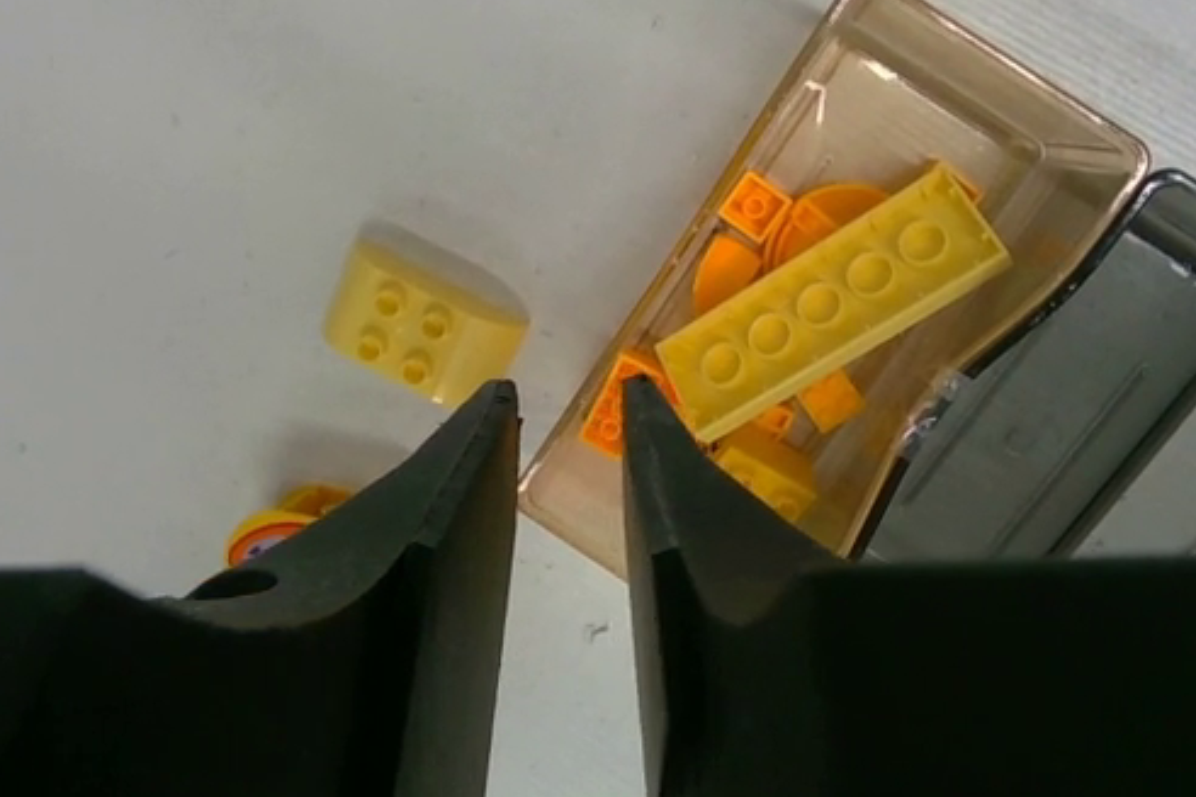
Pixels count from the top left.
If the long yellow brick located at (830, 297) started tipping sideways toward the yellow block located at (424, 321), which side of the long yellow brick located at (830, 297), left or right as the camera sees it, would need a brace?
left
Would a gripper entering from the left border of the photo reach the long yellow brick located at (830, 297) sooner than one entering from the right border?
no
